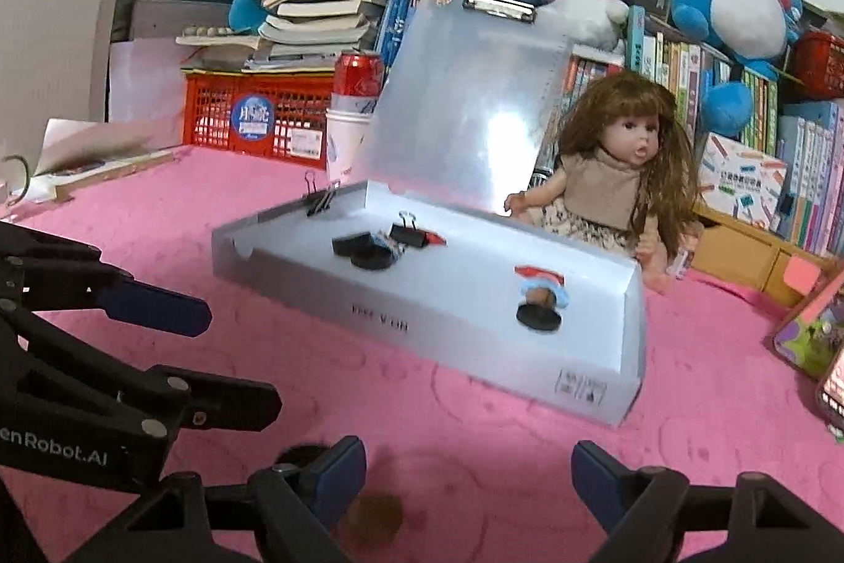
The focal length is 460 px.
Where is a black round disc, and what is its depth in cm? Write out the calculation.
Location: (538, 318)
Opposite edges: (516, 312), (560, 324)
Apparent size = sqrt((560 - 516)^2 + (324 - 312)^2) = 46 px
Actual size: about 3.3 cm
Distance = focal length * actual size / apparent size = 460 * 3.3 / 46 = 33.0 cm
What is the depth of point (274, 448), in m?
0.189
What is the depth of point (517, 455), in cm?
22.0
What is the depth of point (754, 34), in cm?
45.1
